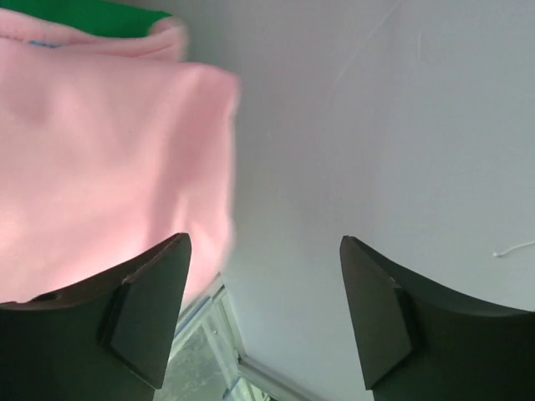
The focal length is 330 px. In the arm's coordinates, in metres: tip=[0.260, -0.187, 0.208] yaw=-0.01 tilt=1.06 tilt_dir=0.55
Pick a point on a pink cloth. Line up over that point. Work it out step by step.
Pink cloth: pixel (115, 150)
Going straight down, the gripper lands at: (107, 187)
Gap right in the picture ~ 0.009 m
Gap up in the picture ~ 0.023 m
Picture right, in the arm's axes = (cos(yaw), sin(yaw)) = (cos(-0.01), sin(-0.01)) = (1.000, -0.010)
Picture up, in the arm's axes = (-sin(yaw), cos(yaw)) = (0.010, 1.000)
Move = gap right * picture right + gap up * picture up = 0.009 * (1.000, -0.010) + 0.023 * (0.010, 1.000) = (0.009, 0.023) m
Goal = tip + move = (0.260, -0.187) + (0.009, 0.023) = (0.269, -0.164) m
Distance to move = sqrt(0.009**2 + 0.023**2) = 0.025 m
Already lined up (within 0.02 m)? 0.025 >= 0.02, so no
